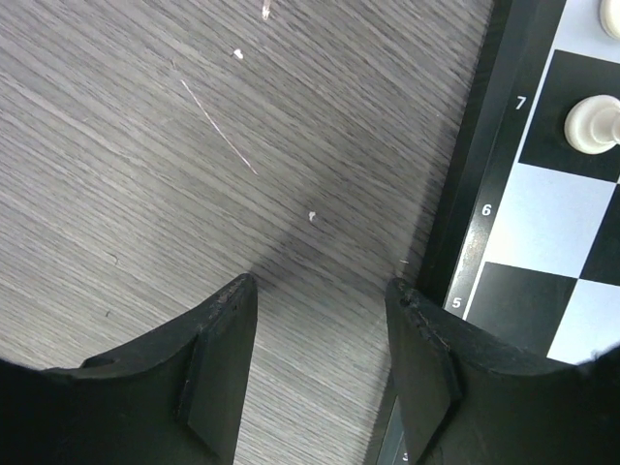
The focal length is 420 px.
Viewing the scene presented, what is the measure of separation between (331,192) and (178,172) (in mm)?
51

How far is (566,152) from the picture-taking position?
0.380 ft

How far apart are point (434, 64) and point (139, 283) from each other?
0.407 ft

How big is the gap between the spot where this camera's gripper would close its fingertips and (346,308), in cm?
1.3

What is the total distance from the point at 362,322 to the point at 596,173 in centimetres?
8.9

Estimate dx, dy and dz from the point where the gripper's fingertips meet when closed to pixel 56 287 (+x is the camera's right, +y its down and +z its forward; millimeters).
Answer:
(-96, 1, 5)

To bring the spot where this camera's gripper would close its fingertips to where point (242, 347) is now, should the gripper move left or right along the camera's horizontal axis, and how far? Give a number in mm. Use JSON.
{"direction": "left", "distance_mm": 24}

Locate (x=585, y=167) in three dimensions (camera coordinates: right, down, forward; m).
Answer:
(0.080, -0.019, 0.117)

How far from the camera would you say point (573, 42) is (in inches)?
4.24

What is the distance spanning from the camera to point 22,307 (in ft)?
0.52

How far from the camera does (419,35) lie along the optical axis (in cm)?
12.5

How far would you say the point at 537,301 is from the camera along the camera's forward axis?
130 millimetres

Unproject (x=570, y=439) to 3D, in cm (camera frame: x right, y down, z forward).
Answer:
(2.8, 2.2, 4.3)

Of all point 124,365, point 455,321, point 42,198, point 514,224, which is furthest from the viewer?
point 42,198

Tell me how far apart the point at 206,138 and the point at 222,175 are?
0.042 feet

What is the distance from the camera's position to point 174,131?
5.36 inches

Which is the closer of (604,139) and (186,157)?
(604,139)

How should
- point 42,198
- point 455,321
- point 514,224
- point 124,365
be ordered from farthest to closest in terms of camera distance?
point 42,198 → point 514,224 → point 455,321 → point 124,365

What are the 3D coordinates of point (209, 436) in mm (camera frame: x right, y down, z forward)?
(-21, 43, 89)

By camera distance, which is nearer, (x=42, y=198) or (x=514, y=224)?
(x=514, y=224)

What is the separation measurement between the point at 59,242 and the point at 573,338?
0.18 meters

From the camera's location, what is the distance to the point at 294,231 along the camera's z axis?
5.70 inches

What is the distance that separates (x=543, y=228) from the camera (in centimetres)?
12.3

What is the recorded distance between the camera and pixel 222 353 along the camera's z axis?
0.326 feet

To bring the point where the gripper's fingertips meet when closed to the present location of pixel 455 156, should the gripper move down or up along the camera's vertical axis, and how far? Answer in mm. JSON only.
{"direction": "up", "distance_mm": 43}

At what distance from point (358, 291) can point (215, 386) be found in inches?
2.77
